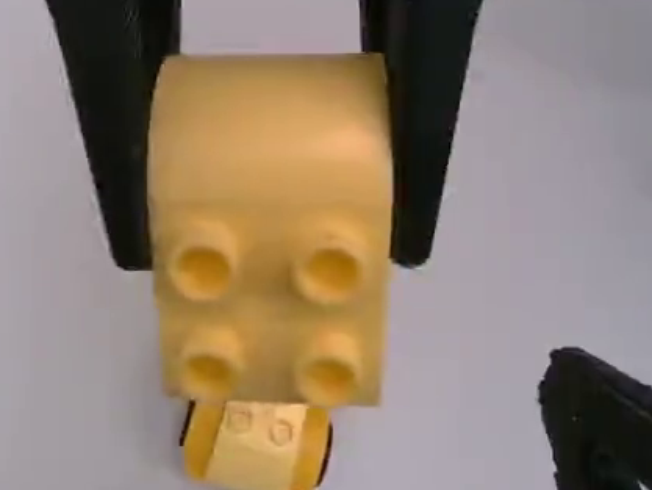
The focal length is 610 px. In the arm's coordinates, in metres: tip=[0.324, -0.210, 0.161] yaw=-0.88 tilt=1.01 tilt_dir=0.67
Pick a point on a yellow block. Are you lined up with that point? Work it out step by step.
Yellow block: pixel (269, 149)
Spot straight below the gripper: (251, 385)
Error right in the image: about 0.001 m
Error up in the image: about 0.021 m
Image right, in the arm's axes = (cos(yaw), sin(yaw)) = (cos(-0.88), sin(-0.88)) = (0.637, -0.771)
Image up, in the arm's axes = (-sin(yaw), cos(yaw)) = (0.771, 0.637)
Move = error right * image right + error up * image up = 0.001 * (0.637, -0.771) + 0.021 * (0.771, 0.637) = (0.017, 0.013) m
Goal = tip + move = (0.324, -0.210) + (0.017, 0.013) = (0.341, -0.197) m
Length of the move = sqrt(0.017^2 + 0.013^2) = 0.021 m
Lined up (within 0.02 m)? 0.021 >= 0.02, so no
